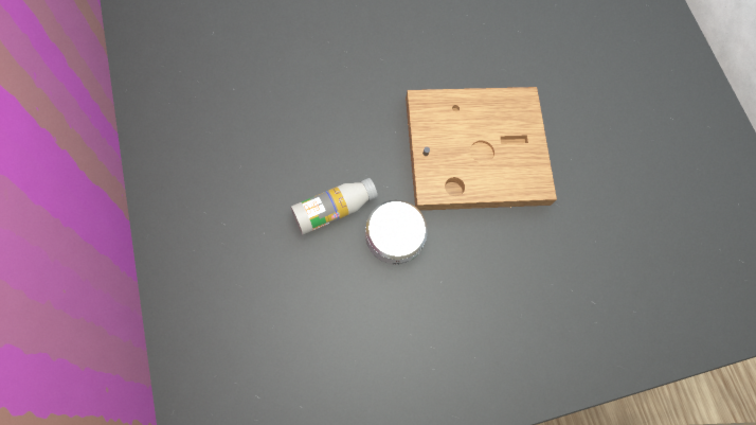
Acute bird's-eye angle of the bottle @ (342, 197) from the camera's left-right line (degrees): 26
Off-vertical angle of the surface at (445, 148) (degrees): 90
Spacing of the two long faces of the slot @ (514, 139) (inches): 0.5
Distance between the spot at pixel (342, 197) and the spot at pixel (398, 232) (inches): 3.6
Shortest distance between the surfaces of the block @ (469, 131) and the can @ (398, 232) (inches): 0.2
